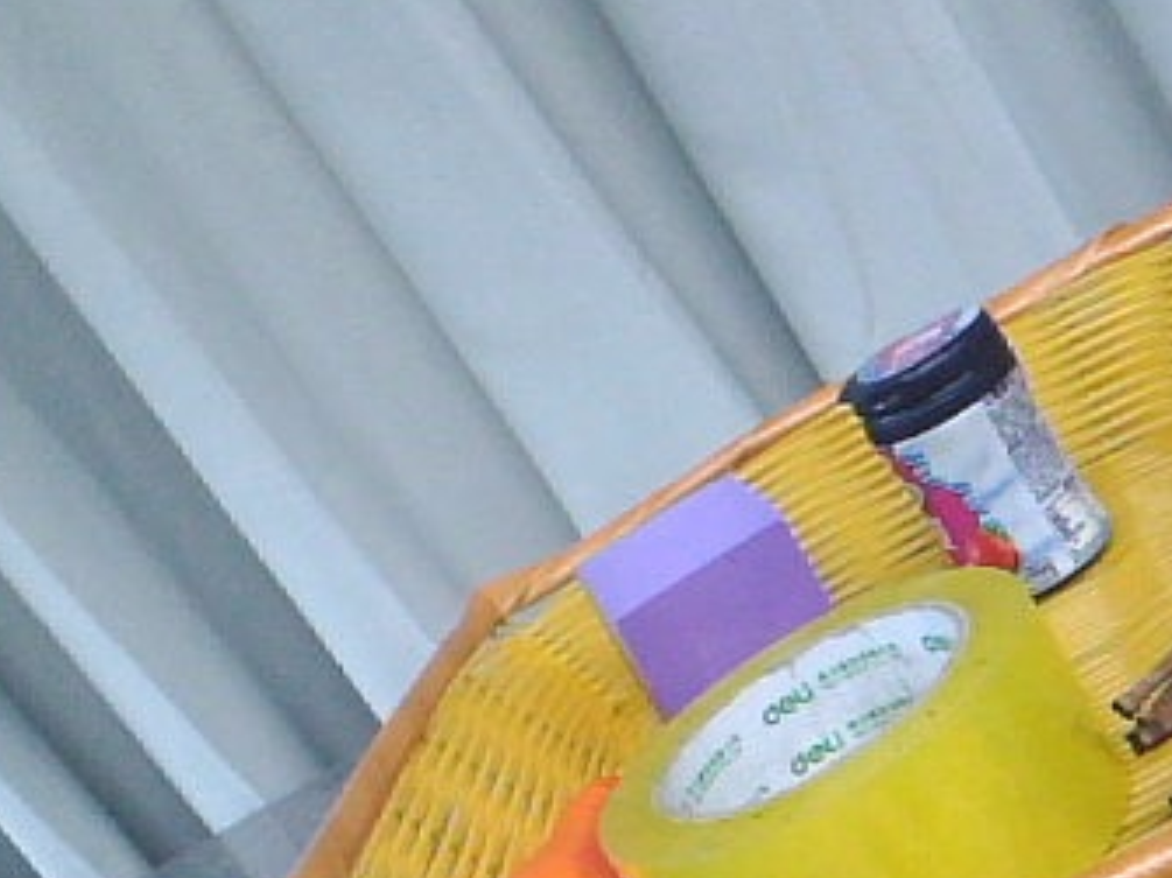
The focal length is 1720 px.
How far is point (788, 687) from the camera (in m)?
0.421
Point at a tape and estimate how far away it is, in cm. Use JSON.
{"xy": [911, 757], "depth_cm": 33.6}
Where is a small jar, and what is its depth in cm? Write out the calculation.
Location: (942, 397)
Endpoints: (906, 337), (1062, 582)
Size in pixels = √((1062 − 906)² + (582 − 337)²) = 290 px
Actual size ≈ 8.2 cm
Distance from the camera = focal length × actual size / size in pixels = 1720 × 8.2 / 290 = 48.6 cm
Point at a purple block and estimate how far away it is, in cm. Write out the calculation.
Location: (708, 582)
Endpoints: (623, 641), (789, 531)
Size in pixels = √((789 − 623)² + (641 − 531)²) = 199 px
Actual size ≈ 5.7 cm
Distance from the camera = focal length × actual size / size in pixels = 1720 × 5.7 / 199 = 49.3 cm
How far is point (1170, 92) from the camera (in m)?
0.713
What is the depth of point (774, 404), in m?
0.771
